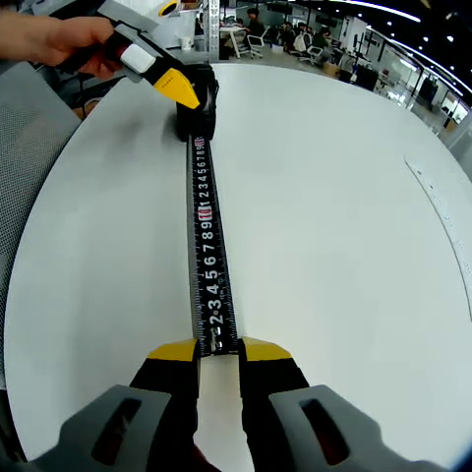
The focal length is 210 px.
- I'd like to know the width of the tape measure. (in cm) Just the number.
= 2.3
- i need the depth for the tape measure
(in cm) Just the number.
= 12.3
